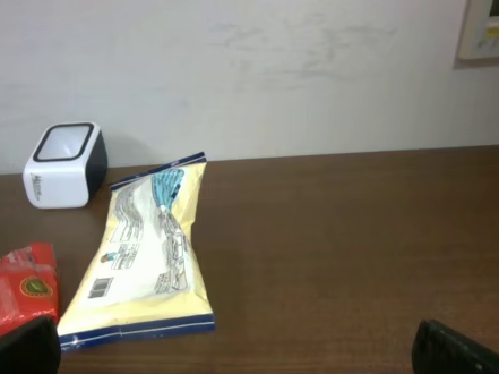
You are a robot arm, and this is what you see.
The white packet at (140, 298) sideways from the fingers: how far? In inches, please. left by 3.2 in
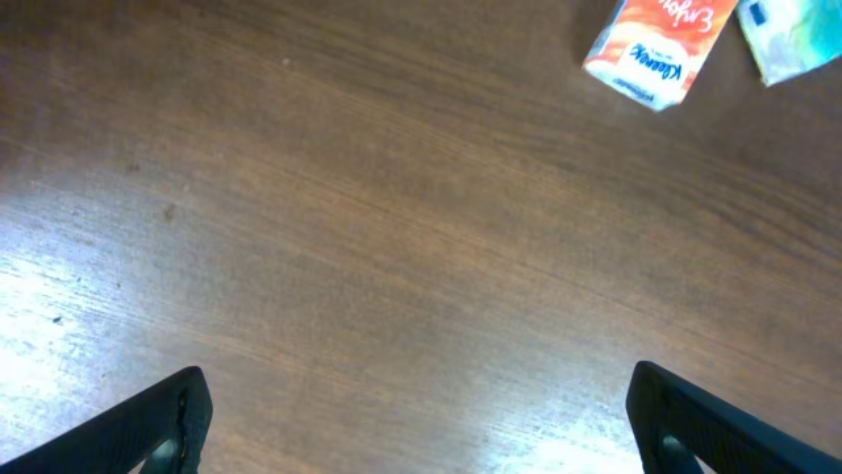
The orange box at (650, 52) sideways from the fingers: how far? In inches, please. right by 4.9 in
